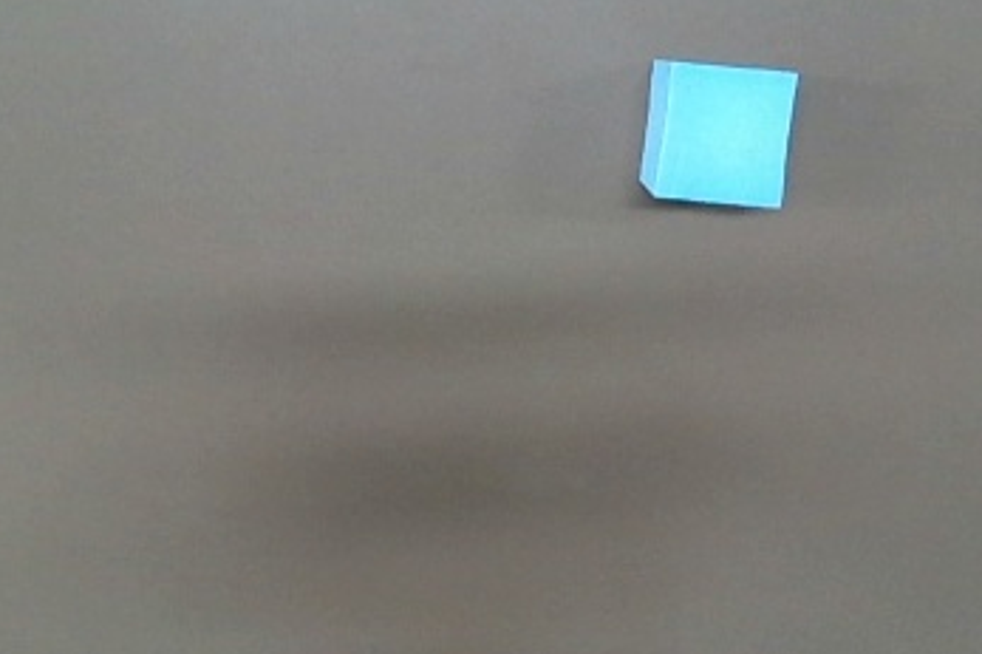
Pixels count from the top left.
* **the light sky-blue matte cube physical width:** 7 centimetres
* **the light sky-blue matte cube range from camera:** 51 centimetres
